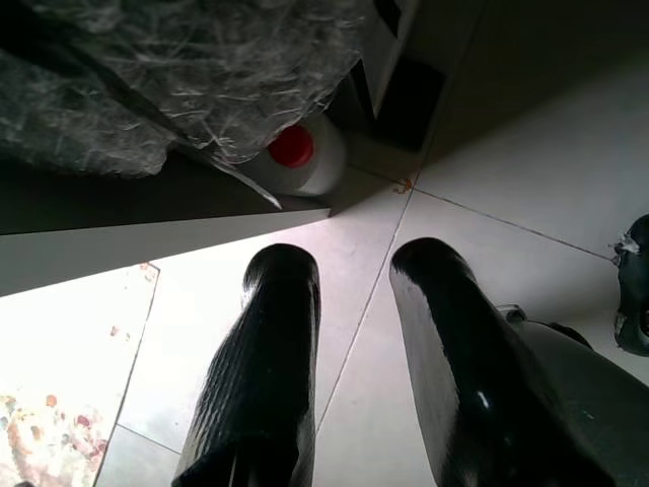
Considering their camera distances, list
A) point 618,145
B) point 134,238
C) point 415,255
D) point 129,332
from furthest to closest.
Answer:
point 129,332, point 618,145, point 134,238, point 415,255

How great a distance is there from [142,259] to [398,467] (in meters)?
0.645

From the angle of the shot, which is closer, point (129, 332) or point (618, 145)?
point (618, 145)

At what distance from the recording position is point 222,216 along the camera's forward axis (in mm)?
231

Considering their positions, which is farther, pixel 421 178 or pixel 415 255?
pixel 421 178

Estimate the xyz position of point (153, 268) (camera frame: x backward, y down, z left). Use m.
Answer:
(-0.721, 0.048, 0.307)

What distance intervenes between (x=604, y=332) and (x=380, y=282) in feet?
1.076

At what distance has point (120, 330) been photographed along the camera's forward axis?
745mm

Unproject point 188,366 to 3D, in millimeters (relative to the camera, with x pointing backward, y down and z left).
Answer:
(-729, 223, 250)

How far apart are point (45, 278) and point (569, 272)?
638 millimetres

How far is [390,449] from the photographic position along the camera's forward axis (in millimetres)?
669

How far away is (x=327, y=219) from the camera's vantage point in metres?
0.651

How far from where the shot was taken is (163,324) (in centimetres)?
72.9

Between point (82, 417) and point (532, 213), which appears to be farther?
point (82, 417)

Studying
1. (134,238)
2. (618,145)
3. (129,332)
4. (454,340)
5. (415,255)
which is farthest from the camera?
(129,332)

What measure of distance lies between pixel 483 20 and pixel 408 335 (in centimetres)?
61.4

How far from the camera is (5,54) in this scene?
7.5 centimetres

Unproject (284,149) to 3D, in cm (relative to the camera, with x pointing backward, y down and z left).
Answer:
(-38.7, -8.6, 4.2)

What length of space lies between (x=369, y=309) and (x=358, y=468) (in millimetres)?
270

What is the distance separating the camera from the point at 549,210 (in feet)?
1.935

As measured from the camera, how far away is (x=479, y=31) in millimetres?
579

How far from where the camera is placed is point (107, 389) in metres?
0.762

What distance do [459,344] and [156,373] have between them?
787mm
